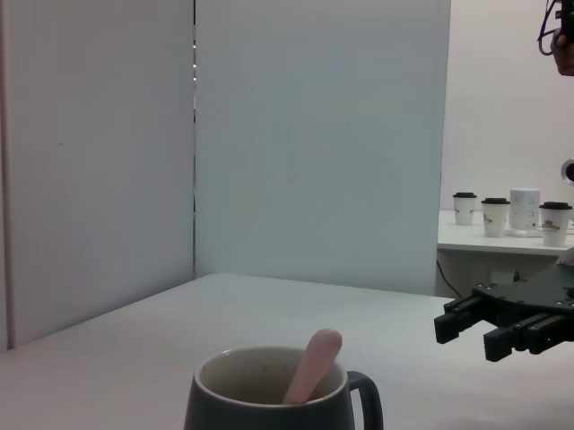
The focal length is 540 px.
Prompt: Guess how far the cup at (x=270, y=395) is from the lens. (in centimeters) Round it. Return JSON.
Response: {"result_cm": 31}

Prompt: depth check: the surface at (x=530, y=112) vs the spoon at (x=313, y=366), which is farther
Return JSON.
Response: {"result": "surface at (x=530, y=112)"}

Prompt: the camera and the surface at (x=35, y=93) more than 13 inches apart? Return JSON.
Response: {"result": true}

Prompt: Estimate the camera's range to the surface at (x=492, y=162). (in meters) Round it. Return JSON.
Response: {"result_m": 2.37}

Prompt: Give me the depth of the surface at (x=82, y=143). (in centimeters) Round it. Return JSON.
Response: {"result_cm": 65}

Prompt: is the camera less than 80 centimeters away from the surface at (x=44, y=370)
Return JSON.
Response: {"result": true}

